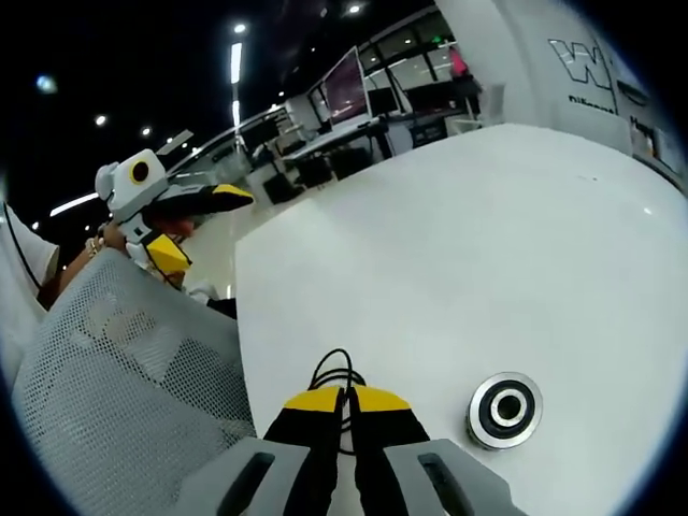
- From where the camera sits, does pixel x=431, y=375 lie nearer than pixel x=335, y=398?
- nope
- What is the Euclidean distance between pixel x=490, y=280 and the table at x=484, y=247?
- Somewhere around 4.4 cm.
- i need the depth for the table at x=484, y=247
- Approximately 18.9 cm.
- Estimate the camera's range to pixel x=373, y=198.
- Depth: 36.6 cm.
- I want the one farther from the camera, pixel x=285, y=254 or pixel x=490, y=280.
- That's pixel x=285, y=254.
